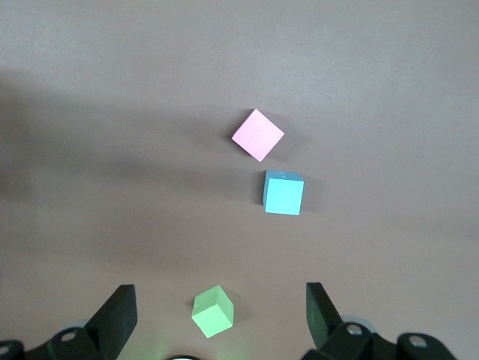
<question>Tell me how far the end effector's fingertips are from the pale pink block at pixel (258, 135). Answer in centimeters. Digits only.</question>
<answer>32.1</answer>
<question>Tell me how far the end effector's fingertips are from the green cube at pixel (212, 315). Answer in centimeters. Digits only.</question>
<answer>44.3</answer>
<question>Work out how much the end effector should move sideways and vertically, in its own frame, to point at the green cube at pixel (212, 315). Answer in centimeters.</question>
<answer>left by 4.2, down by 24.3</answer>
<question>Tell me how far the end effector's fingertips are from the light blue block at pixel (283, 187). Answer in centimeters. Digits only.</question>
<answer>33.1</answer>
